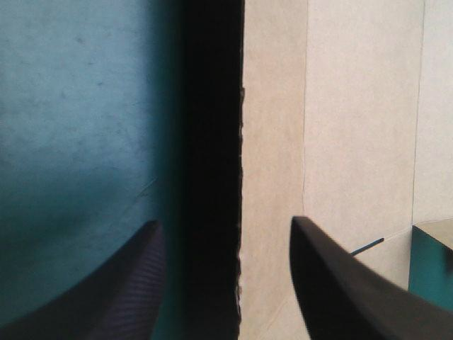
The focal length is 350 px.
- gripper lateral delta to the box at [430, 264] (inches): 8.3 right
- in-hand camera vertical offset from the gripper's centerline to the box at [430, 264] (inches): 6.4 down
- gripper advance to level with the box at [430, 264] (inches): 7.6
